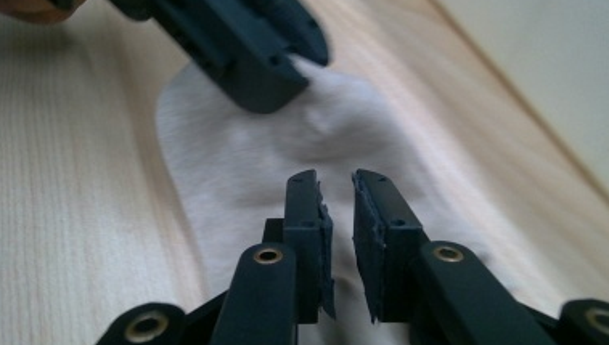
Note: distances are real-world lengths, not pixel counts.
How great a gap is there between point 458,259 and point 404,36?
0.515 feet

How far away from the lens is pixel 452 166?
14.4cm

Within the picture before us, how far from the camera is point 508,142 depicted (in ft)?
0.494

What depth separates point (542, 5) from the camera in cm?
13.4

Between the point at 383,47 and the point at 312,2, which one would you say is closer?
the point at 383,47

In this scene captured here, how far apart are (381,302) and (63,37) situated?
0.686ft

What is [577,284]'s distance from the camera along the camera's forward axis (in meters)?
0.119

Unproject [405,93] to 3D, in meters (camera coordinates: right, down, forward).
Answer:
(0.048, -0.037, 0.166)

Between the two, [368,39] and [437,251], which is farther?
[368,39]

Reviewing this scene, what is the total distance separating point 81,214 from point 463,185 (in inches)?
5.87

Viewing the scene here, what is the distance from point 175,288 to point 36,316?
0.146ft

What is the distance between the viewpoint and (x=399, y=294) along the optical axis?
0.069 metres

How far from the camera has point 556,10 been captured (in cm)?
12.9

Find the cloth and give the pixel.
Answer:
(240, 167)

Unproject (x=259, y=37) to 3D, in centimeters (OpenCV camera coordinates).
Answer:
(-1.2, -3.5, 9.0)

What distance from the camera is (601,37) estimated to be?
117 millimetres

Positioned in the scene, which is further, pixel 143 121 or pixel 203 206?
pixel 143 121

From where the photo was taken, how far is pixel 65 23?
0.631 feet
